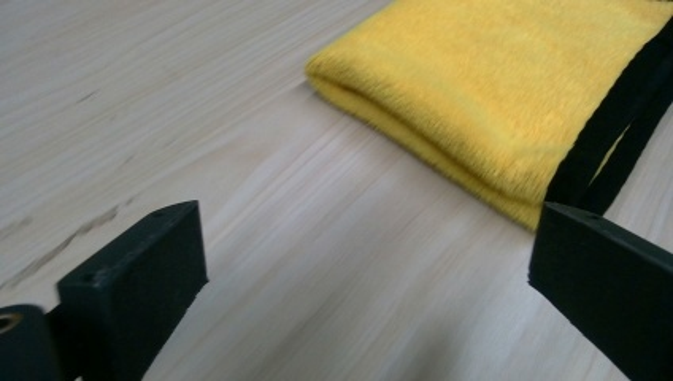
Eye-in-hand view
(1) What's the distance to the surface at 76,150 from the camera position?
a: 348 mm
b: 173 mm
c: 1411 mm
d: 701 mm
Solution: b
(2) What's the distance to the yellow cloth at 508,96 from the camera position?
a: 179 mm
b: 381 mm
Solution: a
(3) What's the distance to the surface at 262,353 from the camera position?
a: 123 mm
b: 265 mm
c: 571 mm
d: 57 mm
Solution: a
